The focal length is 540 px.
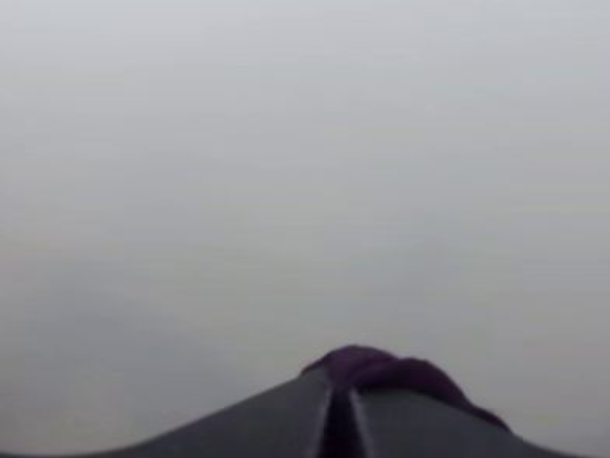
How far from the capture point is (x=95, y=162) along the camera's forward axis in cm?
58.1

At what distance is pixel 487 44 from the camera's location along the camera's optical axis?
57.9cm

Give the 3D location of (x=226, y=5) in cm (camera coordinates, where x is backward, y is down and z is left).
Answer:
(-54.8, -24.4, 8.8)

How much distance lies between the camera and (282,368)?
2.172ft

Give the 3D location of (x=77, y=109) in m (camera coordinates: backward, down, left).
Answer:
(-0.563, -0.136, 0.260)

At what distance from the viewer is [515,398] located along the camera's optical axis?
705 millimetres

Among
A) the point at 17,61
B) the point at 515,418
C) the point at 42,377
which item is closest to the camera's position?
the point at 17,61

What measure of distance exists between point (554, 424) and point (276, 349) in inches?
17.86

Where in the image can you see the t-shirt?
(397, 371)

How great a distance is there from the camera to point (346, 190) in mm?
612

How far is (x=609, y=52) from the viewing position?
591mm

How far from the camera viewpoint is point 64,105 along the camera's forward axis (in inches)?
22.07

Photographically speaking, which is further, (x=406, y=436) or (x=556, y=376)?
(x=556, y=376)

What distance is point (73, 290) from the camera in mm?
614

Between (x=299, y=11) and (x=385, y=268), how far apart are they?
0.315 meters

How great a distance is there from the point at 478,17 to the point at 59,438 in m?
0.774

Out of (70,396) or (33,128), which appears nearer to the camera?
(33,128)

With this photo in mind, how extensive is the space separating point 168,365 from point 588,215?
583 mm
